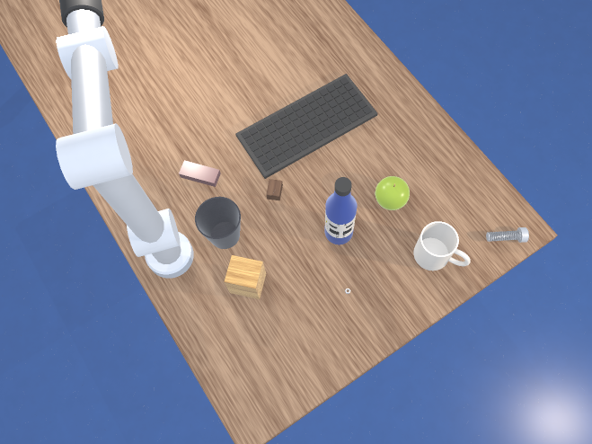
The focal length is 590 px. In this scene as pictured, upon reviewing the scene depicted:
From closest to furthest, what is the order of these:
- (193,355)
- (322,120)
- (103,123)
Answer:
(103,123)
(193,355)
(322,120)

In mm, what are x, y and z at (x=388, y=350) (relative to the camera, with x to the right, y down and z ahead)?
(182, 253, 1154)

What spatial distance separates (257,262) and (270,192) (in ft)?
0.608

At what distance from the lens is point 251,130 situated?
1330mm

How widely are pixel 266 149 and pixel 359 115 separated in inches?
8.95

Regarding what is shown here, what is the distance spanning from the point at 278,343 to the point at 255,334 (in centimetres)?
5.0

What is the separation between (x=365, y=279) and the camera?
47.62 inches

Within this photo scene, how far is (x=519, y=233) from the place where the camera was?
1210mm

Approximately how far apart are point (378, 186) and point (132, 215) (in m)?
0.522

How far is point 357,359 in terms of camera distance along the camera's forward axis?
1.150 m

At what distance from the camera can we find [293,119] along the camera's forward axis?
52.65 inches

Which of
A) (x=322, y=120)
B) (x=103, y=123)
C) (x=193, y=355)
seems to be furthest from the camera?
(x=322, y=120)

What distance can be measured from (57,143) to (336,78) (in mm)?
773

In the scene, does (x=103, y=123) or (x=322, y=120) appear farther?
(x=322, y=120)

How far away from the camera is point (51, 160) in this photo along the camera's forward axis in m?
2.136

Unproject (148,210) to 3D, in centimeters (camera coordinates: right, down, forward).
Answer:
(-24.5, -1.9, 98.0)

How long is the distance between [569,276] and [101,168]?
162.9 cm

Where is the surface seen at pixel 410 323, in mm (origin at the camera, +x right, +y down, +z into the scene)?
(228, 202, 1172)

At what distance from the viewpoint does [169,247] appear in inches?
43.36

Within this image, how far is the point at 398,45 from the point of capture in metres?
2.274

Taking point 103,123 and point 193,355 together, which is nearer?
point 103,123

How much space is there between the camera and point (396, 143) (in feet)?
4.345
